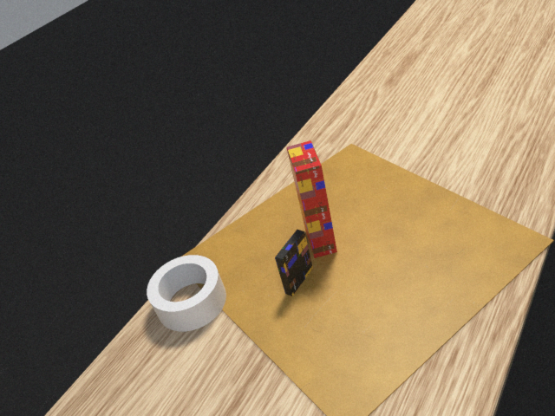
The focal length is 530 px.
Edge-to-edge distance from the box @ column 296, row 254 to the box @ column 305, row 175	1.9 cm
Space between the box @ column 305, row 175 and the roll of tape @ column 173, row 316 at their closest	14.9 cm
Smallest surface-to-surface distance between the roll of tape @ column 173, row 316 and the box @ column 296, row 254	9.4 cm
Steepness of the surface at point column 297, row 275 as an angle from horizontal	90 deg
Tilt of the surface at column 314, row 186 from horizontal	90 deg
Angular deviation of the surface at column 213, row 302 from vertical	0 deg
